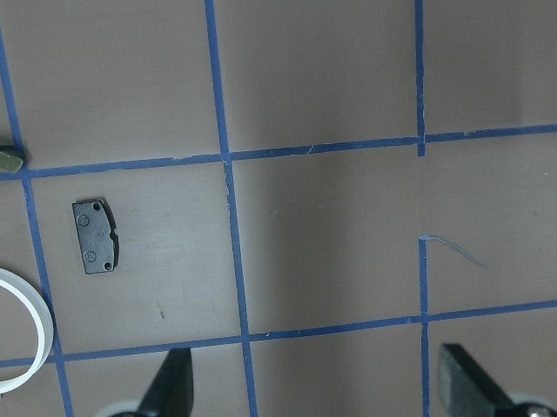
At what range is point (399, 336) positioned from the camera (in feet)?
1.796

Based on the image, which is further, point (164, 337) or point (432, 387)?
point (432, 387)

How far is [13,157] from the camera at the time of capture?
45.4 cm

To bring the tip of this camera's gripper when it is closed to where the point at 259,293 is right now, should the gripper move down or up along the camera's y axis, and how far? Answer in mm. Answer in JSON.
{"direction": "down", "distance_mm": 51}

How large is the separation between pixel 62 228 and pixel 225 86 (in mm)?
264

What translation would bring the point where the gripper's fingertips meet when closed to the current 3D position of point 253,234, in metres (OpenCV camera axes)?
(-0.047, -0.026, 0.351)

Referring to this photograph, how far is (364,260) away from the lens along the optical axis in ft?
1.725

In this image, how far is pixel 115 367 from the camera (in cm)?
52.8

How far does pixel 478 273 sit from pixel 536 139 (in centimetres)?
18.8

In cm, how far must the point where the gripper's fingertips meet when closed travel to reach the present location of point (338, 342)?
40.7

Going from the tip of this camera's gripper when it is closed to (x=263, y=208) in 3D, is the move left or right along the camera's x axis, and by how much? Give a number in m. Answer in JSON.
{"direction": "left", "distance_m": 0.034}

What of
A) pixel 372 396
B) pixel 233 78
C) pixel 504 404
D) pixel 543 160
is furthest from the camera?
pixel 372 396

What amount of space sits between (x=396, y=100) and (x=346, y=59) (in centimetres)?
7.9

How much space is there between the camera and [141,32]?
463 millimetres

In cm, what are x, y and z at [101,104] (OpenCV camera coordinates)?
(-21.0, -12.4, 47.3)

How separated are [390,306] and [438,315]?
69 mm

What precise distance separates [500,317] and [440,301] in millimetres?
91

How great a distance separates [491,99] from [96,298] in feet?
1.823

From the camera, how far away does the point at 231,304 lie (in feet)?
1.721

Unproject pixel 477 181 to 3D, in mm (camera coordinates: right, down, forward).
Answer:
(253, -37, 519)

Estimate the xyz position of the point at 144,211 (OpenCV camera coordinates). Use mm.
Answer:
(-168, 2, 497)

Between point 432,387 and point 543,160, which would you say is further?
point 432,387

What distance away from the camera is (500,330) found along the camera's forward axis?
0.556m

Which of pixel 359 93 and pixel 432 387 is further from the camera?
pixel 432 387

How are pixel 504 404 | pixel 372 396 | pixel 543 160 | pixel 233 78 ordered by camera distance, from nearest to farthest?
pixel 504 404 < pixel 233 78 < pixel 543 160 < pixel 372 396

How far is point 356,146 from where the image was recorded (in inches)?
19.71

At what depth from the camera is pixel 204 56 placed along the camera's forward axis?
0.472m
